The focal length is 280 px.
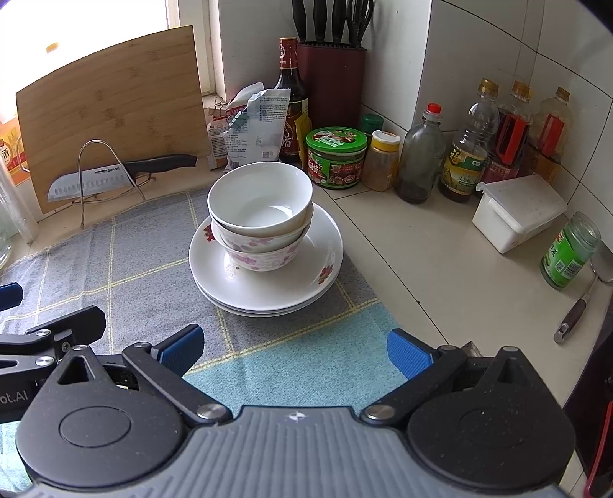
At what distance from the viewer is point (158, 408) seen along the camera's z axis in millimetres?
52

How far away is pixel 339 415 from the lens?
0.172 ft

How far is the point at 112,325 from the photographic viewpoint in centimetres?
30.4

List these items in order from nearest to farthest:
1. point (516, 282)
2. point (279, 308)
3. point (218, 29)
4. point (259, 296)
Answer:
1. point (279, 308)
2. point (259, 296)
3. point (516, 282)
4. point (218, 29)

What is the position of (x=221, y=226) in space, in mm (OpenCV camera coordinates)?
(-73, -34, 271)

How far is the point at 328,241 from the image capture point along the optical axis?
0.349 meters

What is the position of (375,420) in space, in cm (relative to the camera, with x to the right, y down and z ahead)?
(1.6, 3.3, 5.1)

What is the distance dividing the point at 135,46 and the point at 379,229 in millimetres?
515

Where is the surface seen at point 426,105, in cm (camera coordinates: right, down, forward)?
(21.6, -25.9, 38.5)

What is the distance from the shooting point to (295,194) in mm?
313

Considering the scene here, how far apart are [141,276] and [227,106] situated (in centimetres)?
35.1

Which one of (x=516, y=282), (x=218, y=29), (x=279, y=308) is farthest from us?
(x=218, y=29)

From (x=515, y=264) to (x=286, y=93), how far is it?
1.581ft

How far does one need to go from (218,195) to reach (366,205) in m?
0.254

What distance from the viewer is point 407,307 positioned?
0.331 metres

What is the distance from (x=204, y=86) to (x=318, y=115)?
28.5 cm

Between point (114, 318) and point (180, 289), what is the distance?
0.335 ft

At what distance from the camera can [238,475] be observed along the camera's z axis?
36 millimetres

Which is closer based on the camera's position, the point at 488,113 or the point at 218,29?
the point at 488,113

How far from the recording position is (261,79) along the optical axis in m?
0.487

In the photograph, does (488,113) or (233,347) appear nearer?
(233,347)

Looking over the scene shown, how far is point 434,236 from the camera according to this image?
0.412m

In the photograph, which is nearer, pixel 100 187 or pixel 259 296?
pixel 259 296
